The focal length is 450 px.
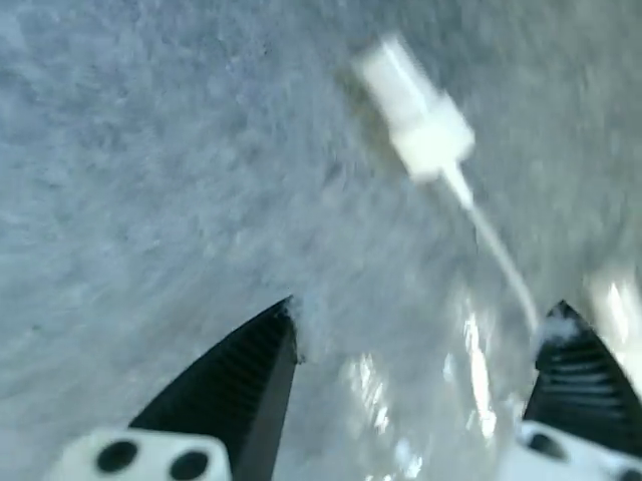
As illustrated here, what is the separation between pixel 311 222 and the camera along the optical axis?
16.5cm

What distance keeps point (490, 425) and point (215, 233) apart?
143mm

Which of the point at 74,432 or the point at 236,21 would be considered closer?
the point at 236,21

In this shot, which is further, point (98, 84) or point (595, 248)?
point (595, 248)

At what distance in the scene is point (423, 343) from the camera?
0.183 metres

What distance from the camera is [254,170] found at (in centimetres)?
15.9

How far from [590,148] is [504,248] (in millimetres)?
47

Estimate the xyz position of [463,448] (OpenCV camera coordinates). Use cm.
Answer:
(6.3, 9.1, 19.9)

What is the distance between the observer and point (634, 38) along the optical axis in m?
0.158

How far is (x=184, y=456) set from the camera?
2.90 inches

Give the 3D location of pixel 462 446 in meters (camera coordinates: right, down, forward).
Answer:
(0.062, 0.090, 0.199)

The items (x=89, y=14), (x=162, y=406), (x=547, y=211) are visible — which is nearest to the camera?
(x=162, y=406)

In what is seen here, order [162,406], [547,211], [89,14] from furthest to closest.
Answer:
[547,211] → [89,14] → [162,406]

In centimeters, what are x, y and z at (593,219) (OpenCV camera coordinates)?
(10.5, -0.8, 17.5)

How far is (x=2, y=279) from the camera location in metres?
0.161

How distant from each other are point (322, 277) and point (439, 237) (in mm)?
47

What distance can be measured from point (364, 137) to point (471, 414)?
0.415 feet

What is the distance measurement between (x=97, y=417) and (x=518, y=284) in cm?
17.3

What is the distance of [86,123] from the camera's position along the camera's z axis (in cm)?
15.0

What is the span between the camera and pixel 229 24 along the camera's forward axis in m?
0.146

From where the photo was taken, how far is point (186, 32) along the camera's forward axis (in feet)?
0.477

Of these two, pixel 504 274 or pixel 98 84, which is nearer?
pixel 98 84

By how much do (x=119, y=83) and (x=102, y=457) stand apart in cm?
11.7
